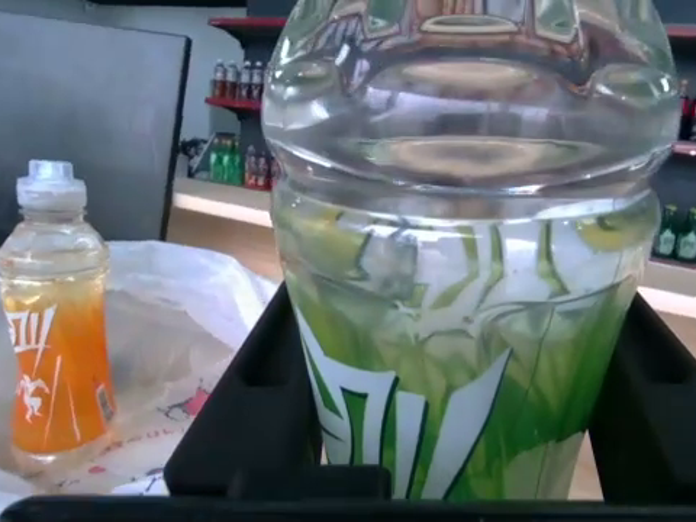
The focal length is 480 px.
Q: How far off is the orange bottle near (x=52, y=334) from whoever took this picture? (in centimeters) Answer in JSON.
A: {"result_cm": 35.0}
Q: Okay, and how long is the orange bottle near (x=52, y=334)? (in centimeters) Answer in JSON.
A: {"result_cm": 22.9}
